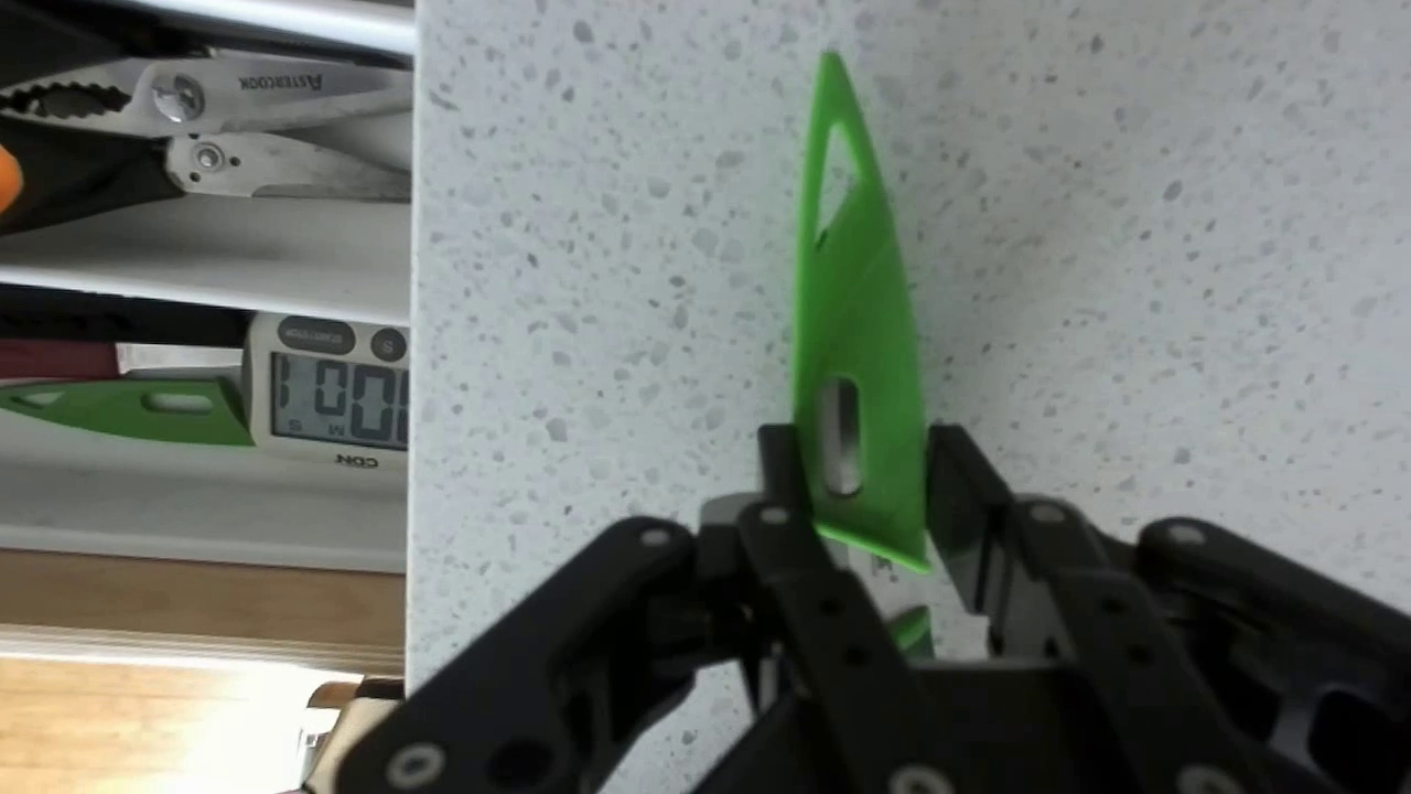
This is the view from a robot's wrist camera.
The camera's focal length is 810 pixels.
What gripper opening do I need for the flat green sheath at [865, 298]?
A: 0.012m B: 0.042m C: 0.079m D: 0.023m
D
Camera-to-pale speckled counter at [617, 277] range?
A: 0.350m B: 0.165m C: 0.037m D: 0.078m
B
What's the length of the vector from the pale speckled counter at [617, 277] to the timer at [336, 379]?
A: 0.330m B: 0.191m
B
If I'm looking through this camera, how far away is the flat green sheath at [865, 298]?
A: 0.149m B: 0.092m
A
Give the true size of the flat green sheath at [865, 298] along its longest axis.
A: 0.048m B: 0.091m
B
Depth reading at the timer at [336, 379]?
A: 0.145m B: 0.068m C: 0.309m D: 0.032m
C
